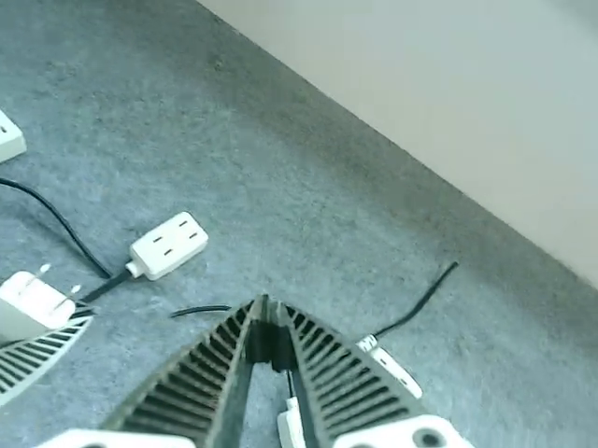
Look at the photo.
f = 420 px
the spot at pixel column 532, row 293 distance from viewpoint:
46.6 cm
the spot at pixel column 391, row 204 distance from viewpoint:
44.2 cm
the spot at pixel column 290, row 247 distance from viewpoint:
36.6 cm
the spot at pixel column 461, row 203 distance from viewpoint:
48.8 cm
the spot at pixel column 37, row 112 distance from viewpoint:
33.0 cm
the spot at pixel column 85, row 110 distance from viewpoint:
34.8 cm
Euclidean distance the spot at pixel column 532, row 293 to the spot at pixel column 290, row 247:
28.6 cm
